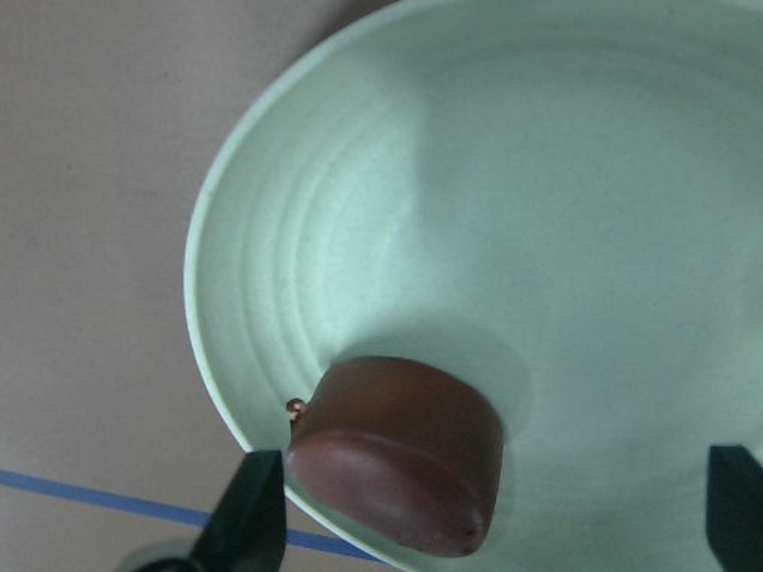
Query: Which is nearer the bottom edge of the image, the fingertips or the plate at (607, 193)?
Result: the fingertips
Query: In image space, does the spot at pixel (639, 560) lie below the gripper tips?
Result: yes
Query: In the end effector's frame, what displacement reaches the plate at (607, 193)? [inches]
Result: right 1.2, up 2.4, forward 0.7
